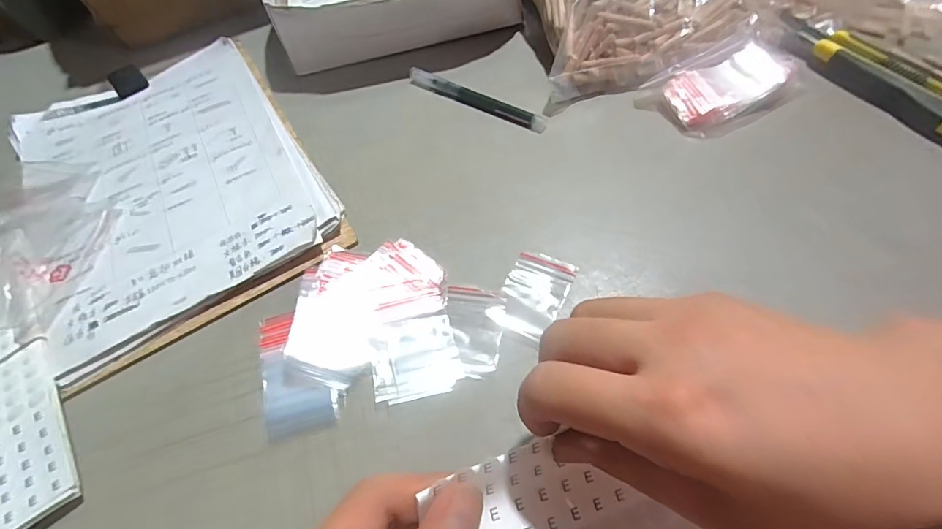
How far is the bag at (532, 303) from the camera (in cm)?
28.1
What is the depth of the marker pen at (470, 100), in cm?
38.5
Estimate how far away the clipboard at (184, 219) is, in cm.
36.1
